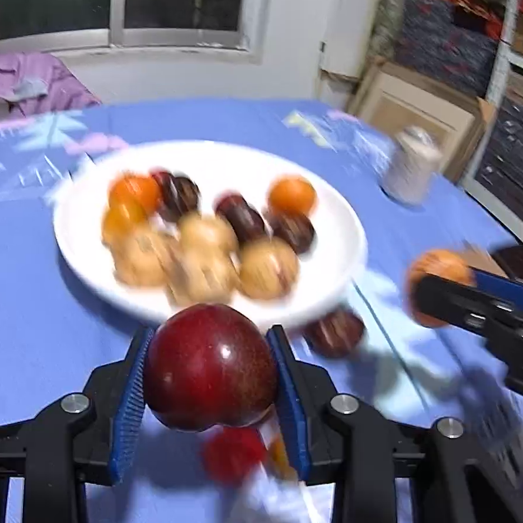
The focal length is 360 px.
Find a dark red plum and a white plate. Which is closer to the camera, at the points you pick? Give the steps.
Dark red plum: pixel (208, 380), depth ≈ 9.1 cm
White plate: pixel (341, 224), depth ≈ 31.1 cm
Comparison: 9.1 < 31.1
Closer to the camera: dark red plum
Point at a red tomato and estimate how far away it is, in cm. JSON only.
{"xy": [235, 451], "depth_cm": 15.1}
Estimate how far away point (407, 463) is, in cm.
6.0
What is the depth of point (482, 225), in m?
0.39
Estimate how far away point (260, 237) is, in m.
0.27
